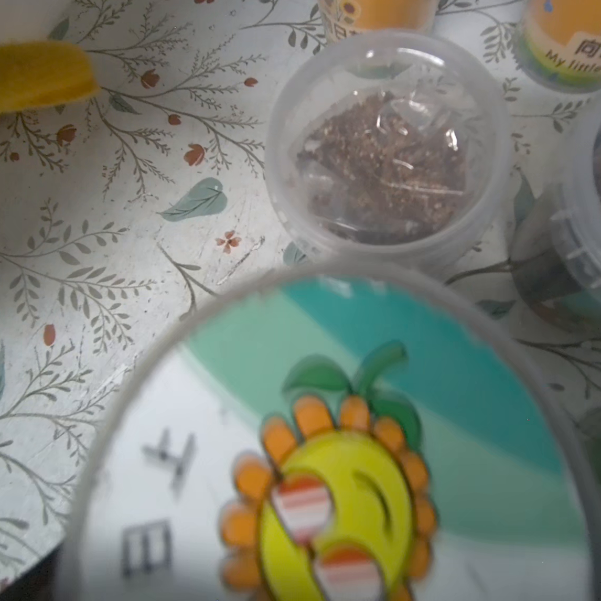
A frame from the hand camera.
<question>Looking down the gripper's axis, how far ahead of the tips is the sunflower-lidded jar seen at <366, 1>? No need to be exact.</question>
<answer>about 4 inches</answer>
<question>In the gripper's own coordinates, how far up or down is the sunflower-lidded jar seen at <366, 1> from its approach axis? No need to be exact.</question>
<answer>5 inches up</answer>
